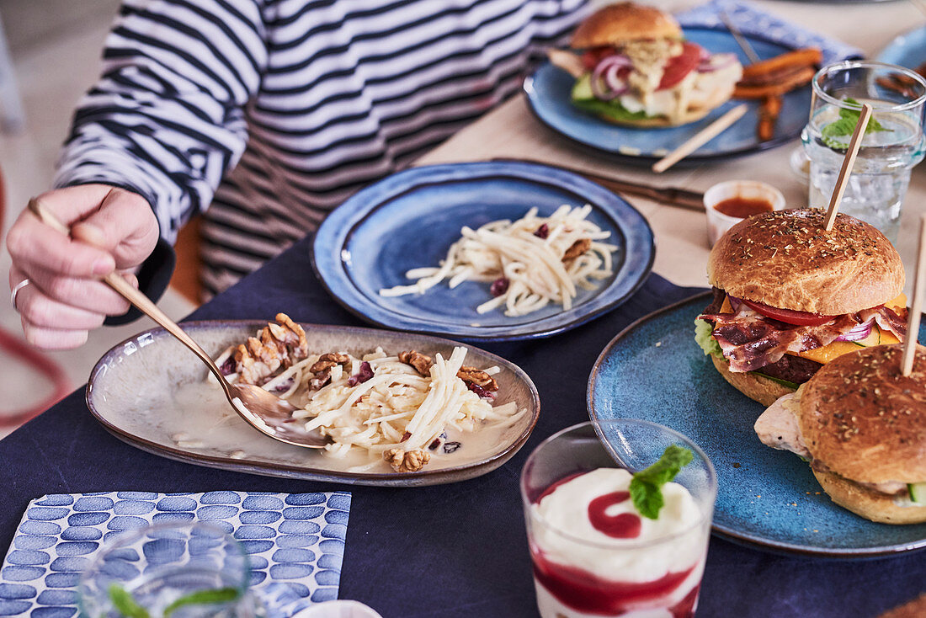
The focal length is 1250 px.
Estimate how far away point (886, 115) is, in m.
0.91
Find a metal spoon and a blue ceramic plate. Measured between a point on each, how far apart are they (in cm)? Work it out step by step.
Metal spoon: at (237, 396), depth ≈ 78.3 cm
Blue ceramic plate: at (437, 222), depth ≈ 101.3 cm
Difference across the image ≈ 17.3 cm
Depth difference = 101.3 - 78.3 = 23.0 cm
Total distance = √(difference across the image² + depth difference²) = √(17.3² + 23.0²) = 28.8 cm
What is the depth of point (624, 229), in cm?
95.8
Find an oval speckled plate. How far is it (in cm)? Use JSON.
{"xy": [220, 439], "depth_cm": 77.5}
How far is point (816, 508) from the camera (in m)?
0.71
